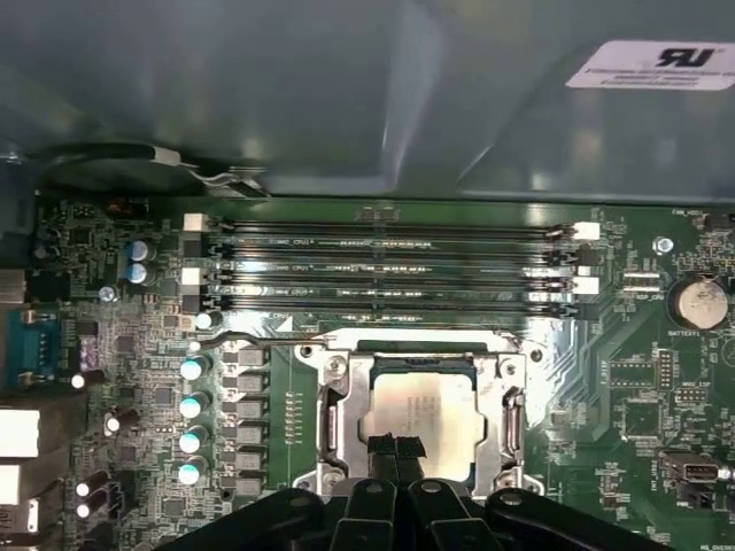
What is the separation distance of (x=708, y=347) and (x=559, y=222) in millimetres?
83

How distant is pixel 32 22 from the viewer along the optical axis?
0.078 meters

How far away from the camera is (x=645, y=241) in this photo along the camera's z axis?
7.51 inches

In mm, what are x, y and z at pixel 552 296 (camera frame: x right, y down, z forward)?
(76, 6, 186)

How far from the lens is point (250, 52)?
3.39 inches

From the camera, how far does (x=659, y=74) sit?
0.267ft

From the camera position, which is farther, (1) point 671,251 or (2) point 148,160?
(1) point 671,251

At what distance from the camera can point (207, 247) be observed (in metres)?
0.176

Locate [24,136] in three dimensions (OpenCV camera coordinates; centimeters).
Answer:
(-9.4, -4.0, 12.4)

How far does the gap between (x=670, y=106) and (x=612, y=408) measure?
137 mm

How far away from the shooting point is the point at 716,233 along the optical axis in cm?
19.1

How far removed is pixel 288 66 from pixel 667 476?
0.215 metres

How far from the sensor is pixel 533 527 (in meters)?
0.101

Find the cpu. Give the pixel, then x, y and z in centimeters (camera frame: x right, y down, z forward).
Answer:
(419, 402), at (2.1, 4.8, 18.1)

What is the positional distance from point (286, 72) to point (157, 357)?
0.463 ft

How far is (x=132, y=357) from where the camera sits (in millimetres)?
189

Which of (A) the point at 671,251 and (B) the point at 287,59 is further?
(A) the point at 671,251

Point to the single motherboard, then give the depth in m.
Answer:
(642, 366), 0.190 m

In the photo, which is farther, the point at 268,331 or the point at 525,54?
the point at 268,331
